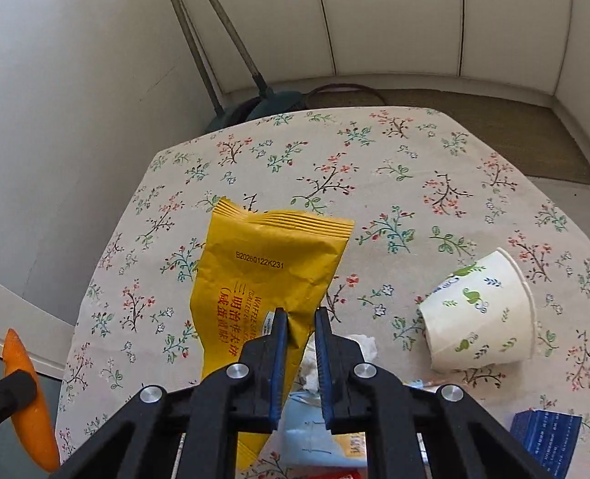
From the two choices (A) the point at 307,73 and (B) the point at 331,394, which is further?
(A) the point at 307,73

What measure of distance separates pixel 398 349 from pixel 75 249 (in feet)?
1.700

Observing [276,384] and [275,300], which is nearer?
[276,384]

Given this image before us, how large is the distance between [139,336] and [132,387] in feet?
0.174

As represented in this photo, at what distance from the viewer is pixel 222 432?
0.175ft

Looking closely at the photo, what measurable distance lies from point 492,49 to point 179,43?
921mm

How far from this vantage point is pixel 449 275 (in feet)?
0.637

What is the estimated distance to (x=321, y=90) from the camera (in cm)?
82.7

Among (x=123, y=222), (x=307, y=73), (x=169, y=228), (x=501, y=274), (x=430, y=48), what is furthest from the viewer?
(x=307, y=73)

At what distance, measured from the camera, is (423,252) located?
0.220 metres

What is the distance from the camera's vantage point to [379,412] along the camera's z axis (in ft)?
0.194

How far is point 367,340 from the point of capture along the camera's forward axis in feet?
0.595

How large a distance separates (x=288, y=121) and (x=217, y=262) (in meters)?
0.257

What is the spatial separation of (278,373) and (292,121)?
0.318m

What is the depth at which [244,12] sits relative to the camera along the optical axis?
0.604 metres

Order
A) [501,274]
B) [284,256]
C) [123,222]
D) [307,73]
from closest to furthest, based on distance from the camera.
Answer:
[284,256], [501,274], [123,222], [307,73]

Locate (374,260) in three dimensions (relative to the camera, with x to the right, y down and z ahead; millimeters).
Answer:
(66, 17, 228)

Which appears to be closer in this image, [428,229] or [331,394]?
[331,394]

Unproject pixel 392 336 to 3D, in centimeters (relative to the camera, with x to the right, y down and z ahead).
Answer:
(7.2, 7.2, 19.2)

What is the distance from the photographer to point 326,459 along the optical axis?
0.423ft

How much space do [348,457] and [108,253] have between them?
35.6 cm

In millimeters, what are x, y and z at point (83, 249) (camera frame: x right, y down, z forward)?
(-389, 16, 409)

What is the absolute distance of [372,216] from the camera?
0.802 feet
